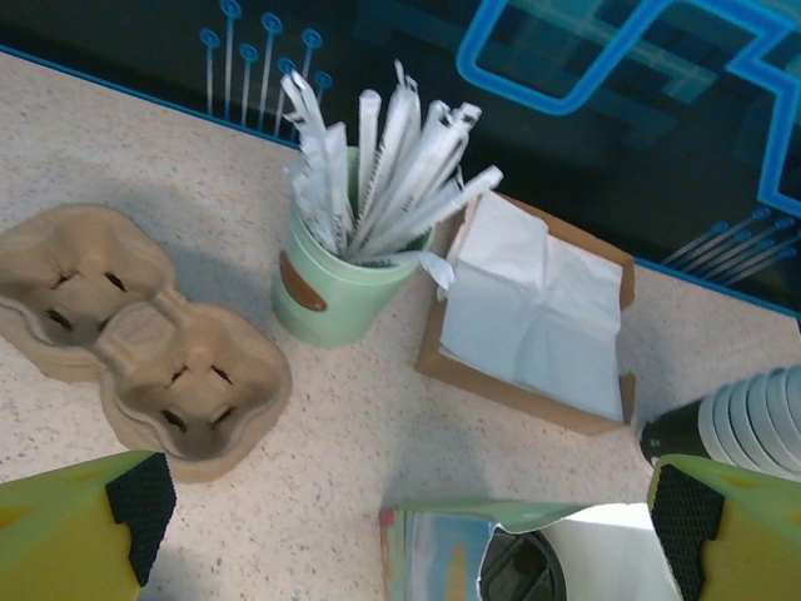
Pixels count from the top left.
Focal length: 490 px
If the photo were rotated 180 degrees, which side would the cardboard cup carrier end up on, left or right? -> right
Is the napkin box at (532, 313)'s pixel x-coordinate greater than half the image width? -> yes
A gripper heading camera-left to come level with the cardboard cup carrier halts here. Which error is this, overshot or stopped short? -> stopped short
